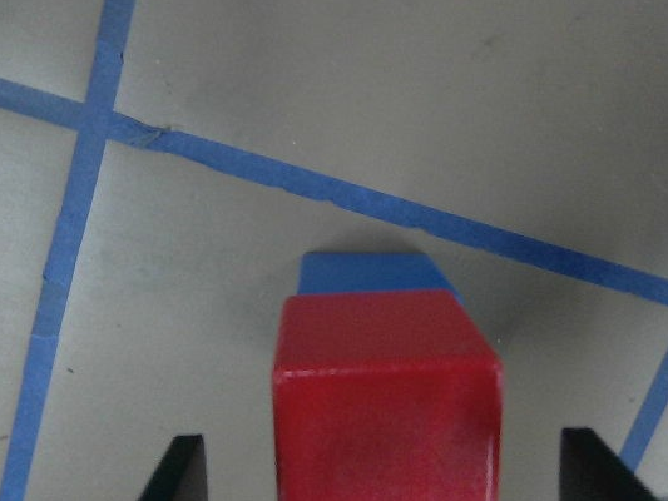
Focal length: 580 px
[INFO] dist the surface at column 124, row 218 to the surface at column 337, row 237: 78 millimeters.
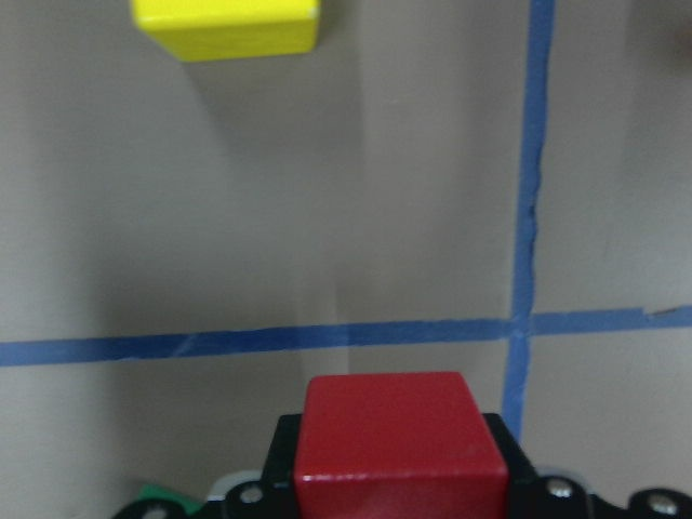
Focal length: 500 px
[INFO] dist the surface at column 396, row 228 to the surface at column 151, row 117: 102 millimeters.
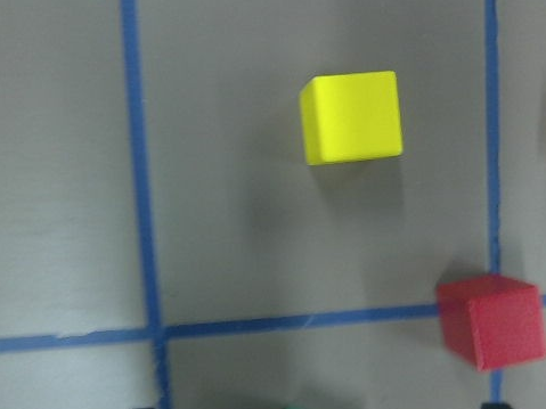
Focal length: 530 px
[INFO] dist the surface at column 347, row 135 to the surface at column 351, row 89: 29 millimeters.
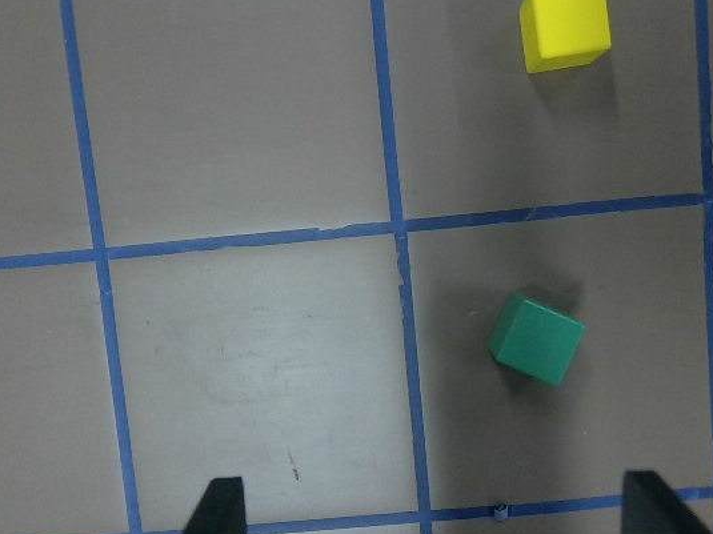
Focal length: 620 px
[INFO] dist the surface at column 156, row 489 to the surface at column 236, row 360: 129 millimeters.
